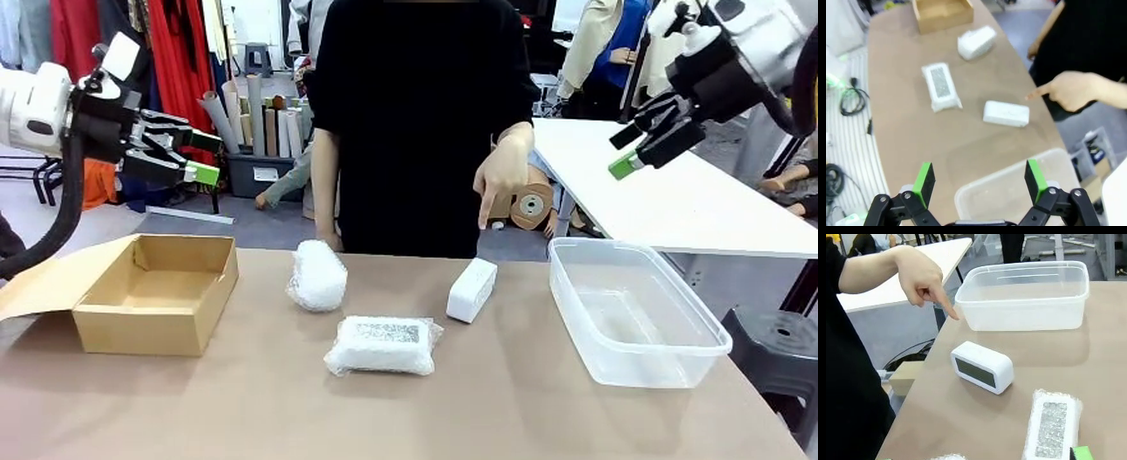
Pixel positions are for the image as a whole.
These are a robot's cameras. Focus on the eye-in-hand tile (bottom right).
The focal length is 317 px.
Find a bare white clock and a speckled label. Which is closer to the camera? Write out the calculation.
Bare white clock: at (983, 366), depth ≈ 61.4 cm
Speckled label: at (1049, 436), depth ≈ 48.0 cm
Depths: 48.0 < 61.4
Answer: speckled label
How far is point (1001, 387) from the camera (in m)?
0.630
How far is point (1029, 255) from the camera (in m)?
3.264
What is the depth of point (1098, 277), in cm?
264.4
